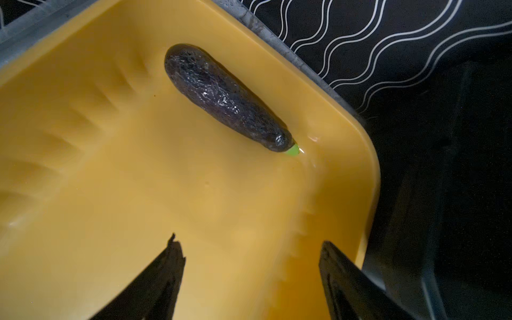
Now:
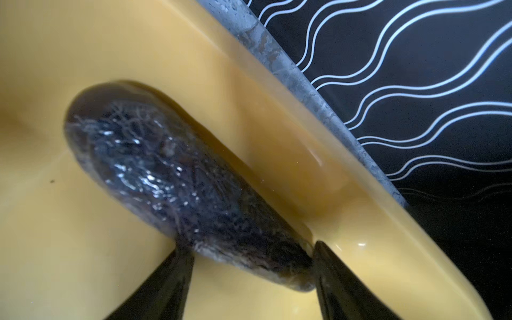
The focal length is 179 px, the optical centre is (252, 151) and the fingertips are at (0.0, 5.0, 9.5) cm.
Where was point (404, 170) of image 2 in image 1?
[365, 101]
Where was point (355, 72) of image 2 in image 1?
[315, 33]
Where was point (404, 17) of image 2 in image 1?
out of view
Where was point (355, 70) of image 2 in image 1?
[314, 32]
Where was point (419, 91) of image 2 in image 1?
[354, 37]
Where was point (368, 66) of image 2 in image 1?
[321, 27]
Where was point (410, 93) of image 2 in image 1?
[349, 40]
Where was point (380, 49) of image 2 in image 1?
[325, 13]
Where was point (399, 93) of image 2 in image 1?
[343, 42]
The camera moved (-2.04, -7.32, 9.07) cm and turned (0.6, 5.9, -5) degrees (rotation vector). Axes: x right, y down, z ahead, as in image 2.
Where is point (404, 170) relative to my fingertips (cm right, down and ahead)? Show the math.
Same point in image 1: (365, 101)
Lens distortion: small
Without the rotation = (365, 101) rotated by (-0.6, -5.9, 5) degrees = (344, 114)
Disparity in x = 344 - 404 = -60 px
Pixels from centre = 344 - 252 = 92 px
Depth = (focal length · move right - pixels from centre · move ahead) / disparity = (179 · (-2.04) - 92 · 9.07) / (-60) = (-365.16 - 834.44) / (-60) = -1199.6 / (-60) = 20.0 cm
Right of the camera ≈ 17.1 cm
Down from the camera ≈ 2.0 cm
Offset = (right, down, depth) - fingertips = (17.1, 2.0, 20.0) - (0.0, 5.0, 9.5) = (17.1, -3.0, 10.5) cm
Is that point where the fingertips would close? no
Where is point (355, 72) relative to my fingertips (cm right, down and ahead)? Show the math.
Same point in image 1: (315, 33)
Lens distortion: small
Without the rotation = (315, 33) rotated by (-0.6, -5.9, 5) degrees = (304, 44)
Disparity in x = 304 - 355 = -51 px
Pixels from centre = 304 - 252 = 52 px
Depth = (focal length · move right - pixels from centre · move ahead) / disparity = (179 · (-2.04) - 52 · 9.07) / (-51) = (-365.16 - 471.64) / (-51) = -836.8 / (-51) = 16.4 cm
Right of the camera ≈ 9.5 cm
Down from the camera ≈ -6.8 cm
Offset = (right, down, depth) - fingertips = (9.5, -6.8, 16.4) - (0.0, 5.0, 9.5) = (9.5, -11.8, 6.9) cm
Is that point where the fingertips would close? no
